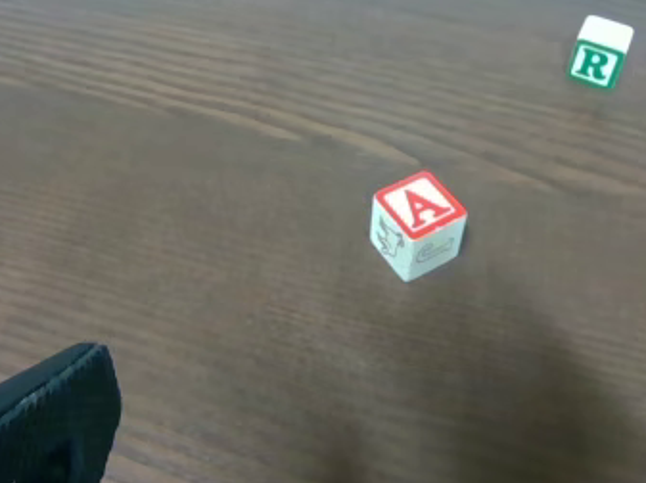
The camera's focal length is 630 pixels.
distance from fingertips to the block @ 420,215	16.6 centimetres.
